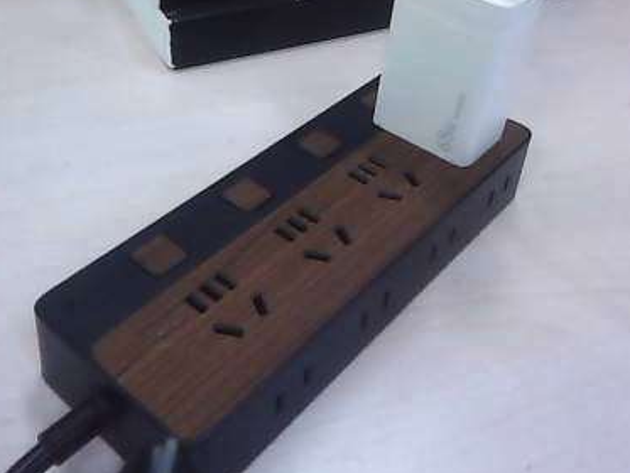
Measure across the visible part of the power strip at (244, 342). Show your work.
Physical size ≈ 7.5 cm
Endpoints: (136, 235), (307, 404)
Size in pixels = √((307 - 136)² + (404 - 235)²) = 240 px
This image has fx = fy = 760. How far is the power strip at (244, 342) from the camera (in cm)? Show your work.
Depth = focal length · physical size / size in pixels = 760 · 7.5 / 240 = 23.8 cm
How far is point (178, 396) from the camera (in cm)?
20.3
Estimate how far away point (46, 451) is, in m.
0.203
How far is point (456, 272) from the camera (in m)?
0.285
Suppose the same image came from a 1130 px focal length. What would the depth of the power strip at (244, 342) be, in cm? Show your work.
Depth = focal length · physical size / size in pixels = 1130 · 7.5 / 240 = 35.3 cm
